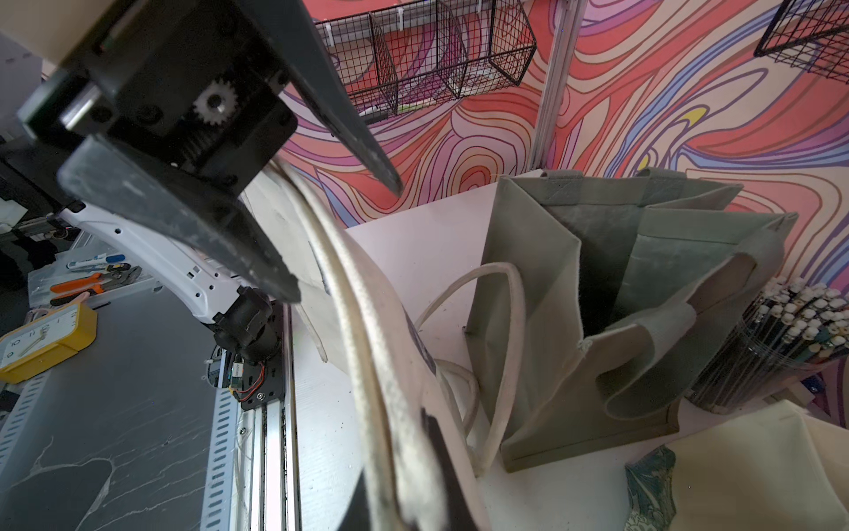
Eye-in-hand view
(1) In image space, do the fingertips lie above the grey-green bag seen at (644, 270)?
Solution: no
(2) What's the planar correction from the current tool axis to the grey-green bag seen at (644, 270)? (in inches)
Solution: 10.1 inches right, 2.5 inches down
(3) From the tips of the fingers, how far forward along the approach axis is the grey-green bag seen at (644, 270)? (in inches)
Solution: 9.1 inches
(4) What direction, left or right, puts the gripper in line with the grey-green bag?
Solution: right
